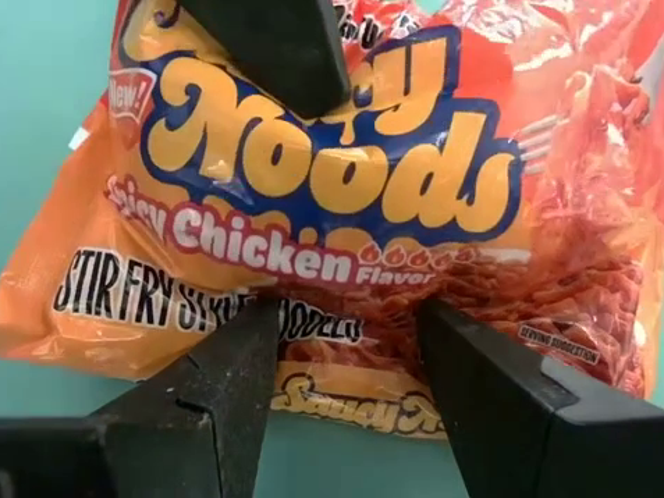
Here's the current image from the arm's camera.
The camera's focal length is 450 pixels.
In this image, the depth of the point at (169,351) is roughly 9 cm.
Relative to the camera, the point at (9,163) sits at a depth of 13 cm.
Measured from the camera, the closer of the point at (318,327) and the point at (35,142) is the point at (318,327).
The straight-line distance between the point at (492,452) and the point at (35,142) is 14 cm.
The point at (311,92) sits 8 cm from the camera.
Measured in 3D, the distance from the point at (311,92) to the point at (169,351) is 6 cm.
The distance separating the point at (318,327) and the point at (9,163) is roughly 11 cm.
